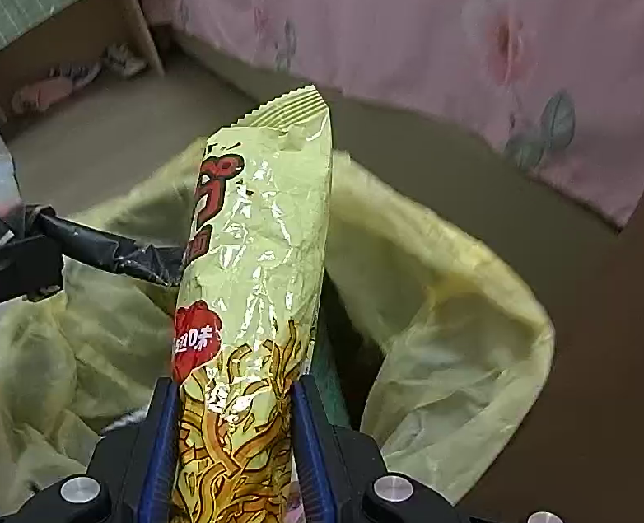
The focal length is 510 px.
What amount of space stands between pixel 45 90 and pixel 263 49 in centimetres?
103.4

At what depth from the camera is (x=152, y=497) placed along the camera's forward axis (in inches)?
2.97

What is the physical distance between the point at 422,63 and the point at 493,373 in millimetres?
540

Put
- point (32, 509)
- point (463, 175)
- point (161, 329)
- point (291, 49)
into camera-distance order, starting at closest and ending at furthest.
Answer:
point (32, 509)
point (161, 329)
point (463, 175)
point (291, 49)

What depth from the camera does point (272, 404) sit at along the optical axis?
0.110 m

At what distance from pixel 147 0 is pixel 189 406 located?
5.407 ft

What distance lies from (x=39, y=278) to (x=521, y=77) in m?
0.493

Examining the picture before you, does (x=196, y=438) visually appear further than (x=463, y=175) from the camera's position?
No

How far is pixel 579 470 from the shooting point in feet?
0.463

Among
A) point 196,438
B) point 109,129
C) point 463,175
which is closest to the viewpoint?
point 196,438

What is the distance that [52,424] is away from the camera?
206 millimetres

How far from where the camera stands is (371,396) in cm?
21.0

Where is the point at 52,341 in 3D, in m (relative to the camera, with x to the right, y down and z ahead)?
(-0.135, 0.041, 0.230)

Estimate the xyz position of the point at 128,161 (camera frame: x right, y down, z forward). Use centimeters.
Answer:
(-49.1, -26.2, 122.8)

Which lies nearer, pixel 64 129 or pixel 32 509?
pixel 32 509

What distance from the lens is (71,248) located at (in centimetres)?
16.5

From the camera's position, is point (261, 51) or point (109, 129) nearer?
point (261, 51)

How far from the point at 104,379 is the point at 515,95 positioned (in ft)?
1.578

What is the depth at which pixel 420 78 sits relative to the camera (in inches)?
25.16

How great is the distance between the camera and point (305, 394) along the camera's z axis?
0.111 m

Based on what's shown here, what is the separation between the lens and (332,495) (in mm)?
79

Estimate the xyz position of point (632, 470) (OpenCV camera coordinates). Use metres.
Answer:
(0.108, 0.068, 0.138)

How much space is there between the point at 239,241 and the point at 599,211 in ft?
1.536
